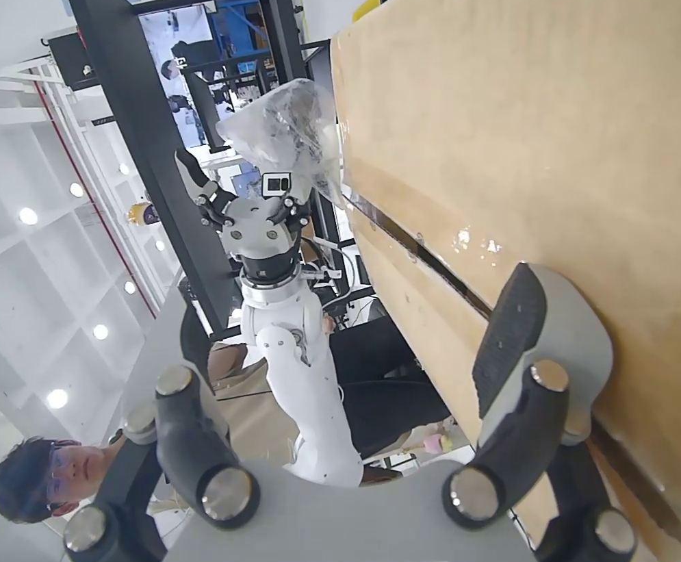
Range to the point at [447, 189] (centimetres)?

13.5 centimetres

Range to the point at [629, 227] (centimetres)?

6.6 centimetres

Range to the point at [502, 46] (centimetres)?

8.1 centimetres

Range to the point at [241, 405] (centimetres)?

83.8 centimetres

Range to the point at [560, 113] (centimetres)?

7.1 centimetres

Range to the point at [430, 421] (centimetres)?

82.2 centimetres

